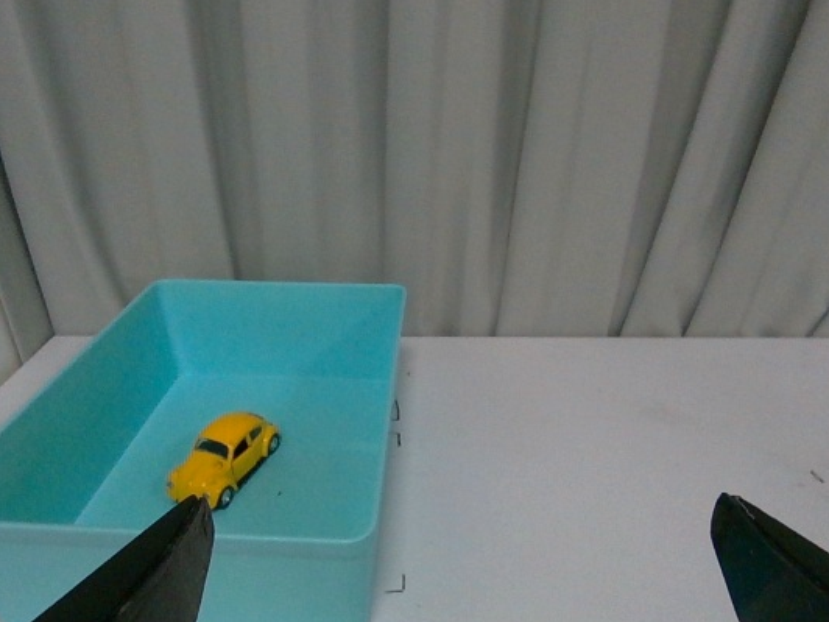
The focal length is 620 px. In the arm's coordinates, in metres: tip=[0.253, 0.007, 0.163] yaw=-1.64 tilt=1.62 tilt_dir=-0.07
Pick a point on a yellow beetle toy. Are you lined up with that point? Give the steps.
Yellow beetle toy: at (223, 457)
Spot straight below the gripper: below the picture
Offset right in the picture: about -0.125 m
Offset up in the picture: about 0.280 m
Picture right, in the arm's axes = (cos(yaw), sin(yaw)) = (cos(-1.64), sin(-1.64)) = (-0.069, -0.998)
Picture up, in the arm's axes = (-sin(yaw), cos(yaw)) = (0.998, -0.069)
Move = offset right * picture right + offset up * picture up = -0.125 * (-0.069, -0.998) + 0.280 * (0.998, -0.069) = (0.288, 0.105) m
New position = tip + move = (0.253, 0.007) + (0.288, 0.105) = (0.541, 0.112) m
Length of the move = sqrt(0.288^2 + 0.105^2) = 0.307 m
Lined up (within 0.02 m)? 0.307 >= 0.02, so no
